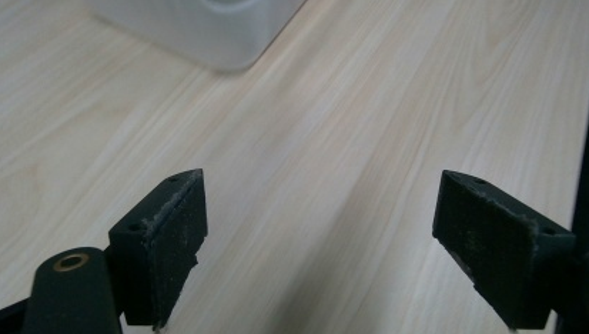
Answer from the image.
Q1. What's the depth to the spot at pixel <347, 290>? Reply in plain English.
A1. Around 14.0 centimeters.

Q2. If I drew a straight line from the spot at pixel <424, 299> to the spot at pixel <508, 43>, how long would it be? Reply in plain English.
A2. That's roughly 19.3 centimeters.

Q3. How far is the spot at pixel <508, 43> from where the picture was taken? Reply in plain English.
A3. Estimated at 22.0 centimeters.

Q4. What depth does the camera see the spot at pixel <424, 299> at? Reply in plain English.
A4. Around 14.0 centimeters.

Q5. Which is closer: the spot at pixel <475, 273>, the spot at pixel <291, 276>? Reply in plain English.
A5. The spot at pixel <475, 273> is closer to the camera.

Q6. please estimate depth for the spot at pixel <150, 189>
Reply in plain English.
A6. About 15.7 centimeters from the camera.

Q7. What depth does the camera see the spot at pixel <211, 144> at? Reply in plain English.
A7. It's roughly 17.1 centimeters from the lens.

Q8. Please give distance of the spot at pixel <347, 290> from the spot at pixel <150, 189>. Reply in plain English.
A8. That's roughly 10.9 centimeters.

